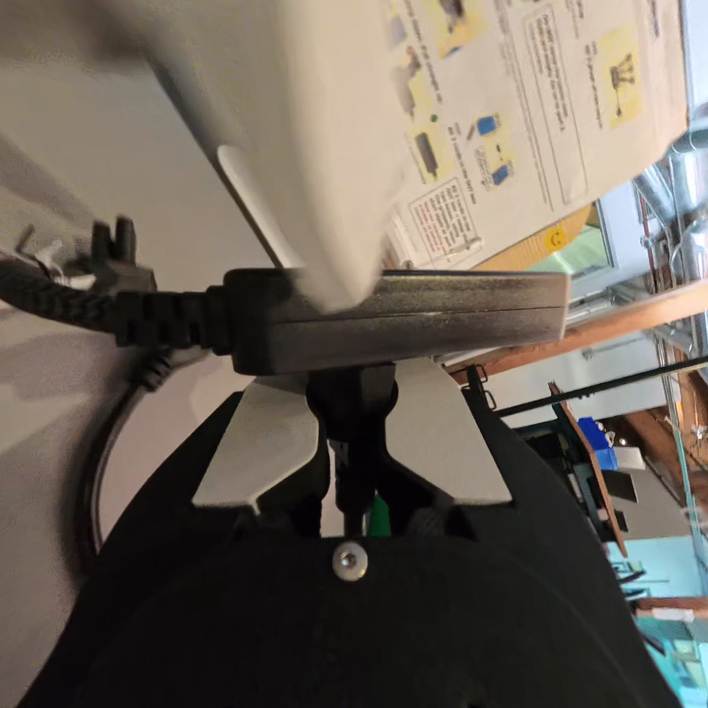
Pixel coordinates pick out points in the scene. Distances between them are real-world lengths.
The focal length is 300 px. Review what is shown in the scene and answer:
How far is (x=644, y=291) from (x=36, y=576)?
4960 millimetres

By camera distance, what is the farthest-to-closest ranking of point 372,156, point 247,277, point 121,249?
point 121,249
point 247,277
point 372,156

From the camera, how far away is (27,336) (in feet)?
0.473

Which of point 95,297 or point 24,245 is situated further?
point 24,245

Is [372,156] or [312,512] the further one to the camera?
[312,512]

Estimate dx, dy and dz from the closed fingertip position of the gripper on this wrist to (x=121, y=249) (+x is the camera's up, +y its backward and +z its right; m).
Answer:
(0.052, -0.019, -0.127)

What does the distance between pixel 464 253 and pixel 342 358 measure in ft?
1.038

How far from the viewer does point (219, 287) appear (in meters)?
0.069

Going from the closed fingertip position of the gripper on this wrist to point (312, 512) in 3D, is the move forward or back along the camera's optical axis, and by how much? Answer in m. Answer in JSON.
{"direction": "forward", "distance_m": 0.050}

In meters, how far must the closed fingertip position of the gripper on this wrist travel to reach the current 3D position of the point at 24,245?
0.178

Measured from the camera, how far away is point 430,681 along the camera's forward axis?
3.8 cm

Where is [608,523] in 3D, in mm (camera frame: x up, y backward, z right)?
(-1271, -2233, 1914)

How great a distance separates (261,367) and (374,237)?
4.1cm

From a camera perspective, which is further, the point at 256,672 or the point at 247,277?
the point at 247,277

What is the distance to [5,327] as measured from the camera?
13.9cm

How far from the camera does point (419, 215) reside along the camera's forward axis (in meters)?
0.318

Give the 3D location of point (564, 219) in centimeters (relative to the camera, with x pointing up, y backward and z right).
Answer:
(15.3, -33.9, 23.9)

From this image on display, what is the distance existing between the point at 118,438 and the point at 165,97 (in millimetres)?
324

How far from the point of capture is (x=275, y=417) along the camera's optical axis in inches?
3.33

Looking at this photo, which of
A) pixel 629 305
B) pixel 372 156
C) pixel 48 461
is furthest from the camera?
pixel 629 305

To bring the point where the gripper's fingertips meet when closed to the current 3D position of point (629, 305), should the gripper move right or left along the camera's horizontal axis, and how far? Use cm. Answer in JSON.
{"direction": "right", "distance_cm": 234.2}

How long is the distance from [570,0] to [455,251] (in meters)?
0.232

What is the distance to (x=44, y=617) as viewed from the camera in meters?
0.120

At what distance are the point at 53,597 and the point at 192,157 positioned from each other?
0.343m

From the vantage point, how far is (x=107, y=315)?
0.229 ft

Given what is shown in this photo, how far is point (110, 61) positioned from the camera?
0.246 metres

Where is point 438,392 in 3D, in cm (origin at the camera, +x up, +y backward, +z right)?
(-1.2, -9.4, 2.7)
